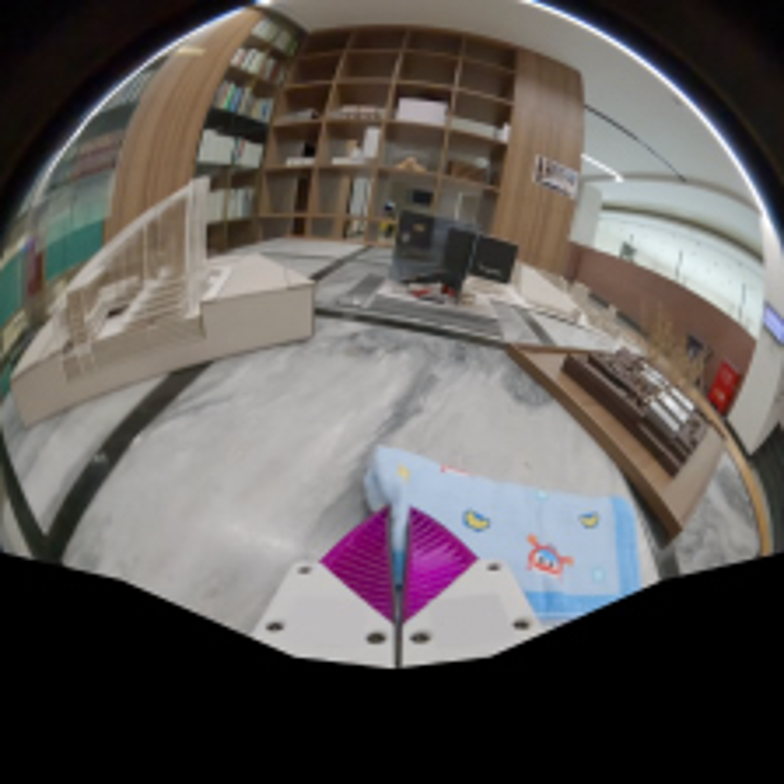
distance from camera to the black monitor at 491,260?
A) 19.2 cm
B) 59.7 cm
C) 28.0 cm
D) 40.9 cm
B
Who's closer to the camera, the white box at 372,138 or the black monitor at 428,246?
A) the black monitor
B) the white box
A
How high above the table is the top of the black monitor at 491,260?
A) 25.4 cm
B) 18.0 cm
B
